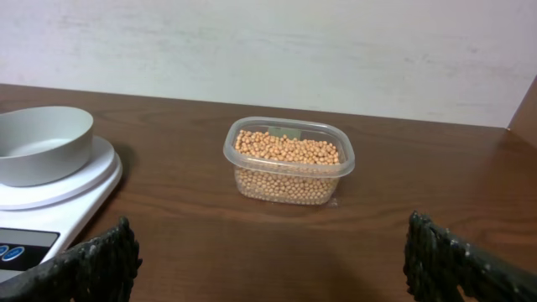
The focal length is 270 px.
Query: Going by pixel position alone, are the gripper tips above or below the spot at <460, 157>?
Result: Below
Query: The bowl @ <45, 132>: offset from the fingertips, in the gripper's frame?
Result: 11.1 inches left, 2.0 inches down, 9.7 inches forward
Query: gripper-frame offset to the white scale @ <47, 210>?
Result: 8.9 inches left, 4.0 inches down, 6.0 inches forward
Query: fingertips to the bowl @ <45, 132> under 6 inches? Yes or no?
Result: No
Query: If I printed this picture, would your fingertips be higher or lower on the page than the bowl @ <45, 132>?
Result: Lower
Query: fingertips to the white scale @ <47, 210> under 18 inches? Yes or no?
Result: Yes
